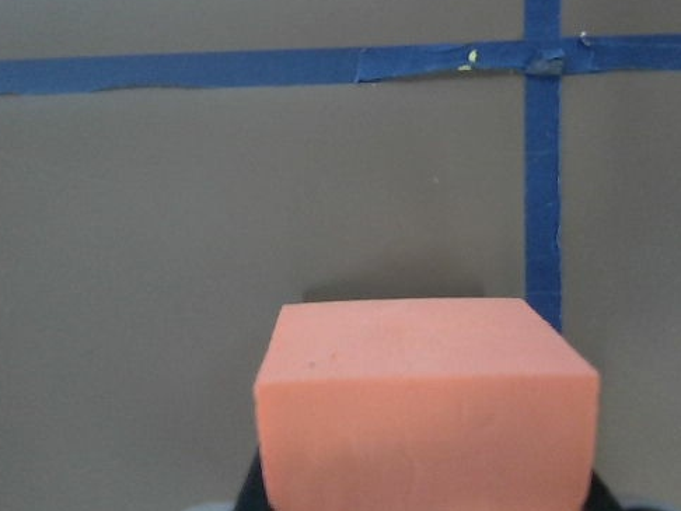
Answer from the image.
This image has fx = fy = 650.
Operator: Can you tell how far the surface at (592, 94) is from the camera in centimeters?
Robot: approximately 17.4 cm
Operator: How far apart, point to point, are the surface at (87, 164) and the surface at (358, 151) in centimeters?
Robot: approximately 7.6 cm
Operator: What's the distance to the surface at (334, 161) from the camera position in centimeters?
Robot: approximately 18.0 cm
